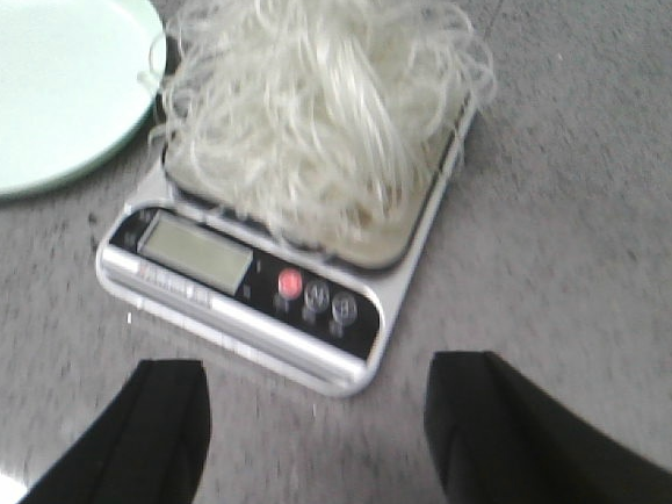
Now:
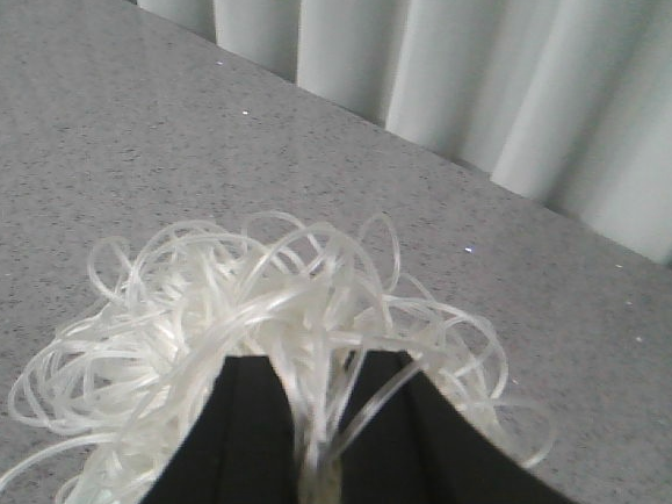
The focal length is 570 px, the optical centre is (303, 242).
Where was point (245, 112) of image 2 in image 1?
out of view
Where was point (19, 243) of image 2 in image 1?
out of view
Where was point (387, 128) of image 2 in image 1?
out of view
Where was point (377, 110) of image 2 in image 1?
out of view
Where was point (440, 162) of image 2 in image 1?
out of view
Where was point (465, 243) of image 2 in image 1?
out of view
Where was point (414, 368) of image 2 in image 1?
on the gripper
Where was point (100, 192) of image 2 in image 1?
out of view
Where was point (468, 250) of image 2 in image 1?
out of view
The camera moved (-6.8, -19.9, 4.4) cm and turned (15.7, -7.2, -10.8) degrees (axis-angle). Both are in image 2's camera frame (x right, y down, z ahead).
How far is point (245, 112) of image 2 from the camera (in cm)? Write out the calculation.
Same point in image 1: out of view, so can't triangulate
Estimated depth ≈ 64.8 cm
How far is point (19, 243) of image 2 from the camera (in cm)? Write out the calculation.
Same point in image 1: out of view, so can't triangulate
Estimated depth ≈ 49.9 cm
